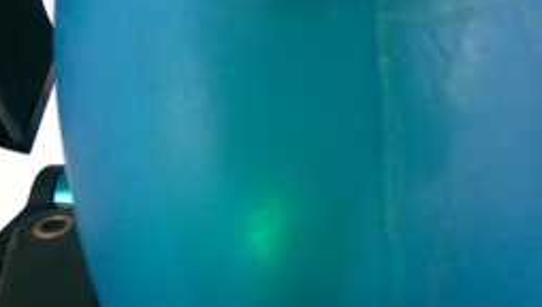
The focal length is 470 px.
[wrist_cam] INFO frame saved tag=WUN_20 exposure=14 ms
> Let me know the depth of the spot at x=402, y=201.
Approx. 2.1 in
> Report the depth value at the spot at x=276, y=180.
Approx. 2.1 in
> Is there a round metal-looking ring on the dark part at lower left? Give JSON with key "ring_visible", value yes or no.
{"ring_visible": "yes"}
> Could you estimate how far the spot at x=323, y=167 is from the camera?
Approx. 2.1 in
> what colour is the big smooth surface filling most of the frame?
It's blue, shading to teal in the middle.
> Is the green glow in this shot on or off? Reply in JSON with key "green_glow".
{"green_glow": "on"}
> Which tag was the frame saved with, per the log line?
The frame was saved with tag WUN_20.
